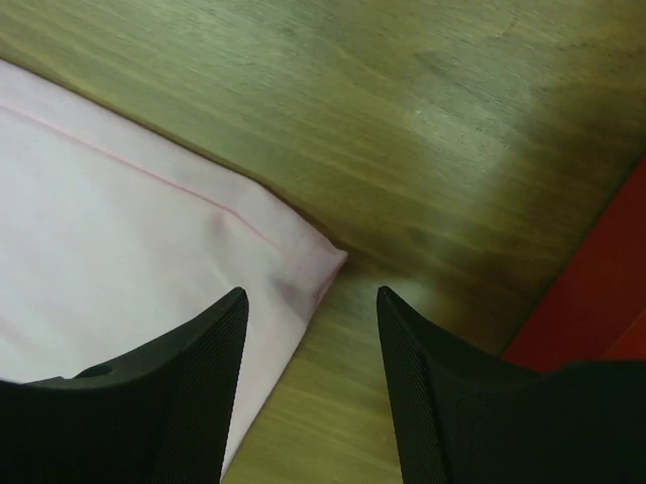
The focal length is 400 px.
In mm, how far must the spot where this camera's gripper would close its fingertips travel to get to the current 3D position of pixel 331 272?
22

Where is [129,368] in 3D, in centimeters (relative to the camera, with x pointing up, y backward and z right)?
(-2.4, -7.7, -3.9)

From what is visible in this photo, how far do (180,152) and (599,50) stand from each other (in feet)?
0.50

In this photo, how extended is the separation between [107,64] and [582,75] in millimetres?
169

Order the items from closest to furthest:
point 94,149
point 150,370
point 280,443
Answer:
point 150,370, point 94,149, point 280,443

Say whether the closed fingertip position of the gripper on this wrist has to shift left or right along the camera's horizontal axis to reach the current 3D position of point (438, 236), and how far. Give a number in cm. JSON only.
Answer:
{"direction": "right", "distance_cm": 5.1}

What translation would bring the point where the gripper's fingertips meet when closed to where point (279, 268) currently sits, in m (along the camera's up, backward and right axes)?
(0.009, -0.020, -0.014)

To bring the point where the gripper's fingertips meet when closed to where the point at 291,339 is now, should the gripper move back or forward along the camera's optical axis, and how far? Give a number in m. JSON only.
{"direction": "forward", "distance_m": 0.032}

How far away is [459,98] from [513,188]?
0.128 feet

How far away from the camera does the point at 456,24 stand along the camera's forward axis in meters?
0.13

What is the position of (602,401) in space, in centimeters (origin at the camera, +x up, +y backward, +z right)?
(-1.3, -3.3, 2.3)

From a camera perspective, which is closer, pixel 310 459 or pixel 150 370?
pixel 150 370

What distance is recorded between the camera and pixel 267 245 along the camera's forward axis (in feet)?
0.55

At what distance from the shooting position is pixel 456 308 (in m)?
0.17

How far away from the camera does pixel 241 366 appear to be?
0.19m

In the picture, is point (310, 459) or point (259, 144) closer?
point (259, 144)

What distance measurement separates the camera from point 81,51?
147 millimetres

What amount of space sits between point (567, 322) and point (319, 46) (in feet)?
0.41

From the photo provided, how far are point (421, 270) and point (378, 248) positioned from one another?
0.02m

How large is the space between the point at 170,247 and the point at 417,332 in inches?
4.64

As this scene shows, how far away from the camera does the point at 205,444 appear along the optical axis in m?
0.10

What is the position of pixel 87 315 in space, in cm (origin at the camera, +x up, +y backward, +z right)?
(-3.4, -18.8, -11.4)

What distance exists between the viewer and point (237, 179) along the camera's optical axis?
15.7 cm

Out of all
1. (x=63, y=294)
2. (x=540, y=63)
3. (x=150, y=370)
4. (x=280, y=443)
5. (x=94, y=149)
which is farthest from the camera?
(x=280, y=443)

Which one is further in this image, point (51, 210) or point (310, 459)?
point (310, 459)

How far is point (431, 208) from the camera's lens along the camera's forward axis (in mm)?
153

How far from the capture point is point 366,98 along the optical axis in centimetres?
14.1
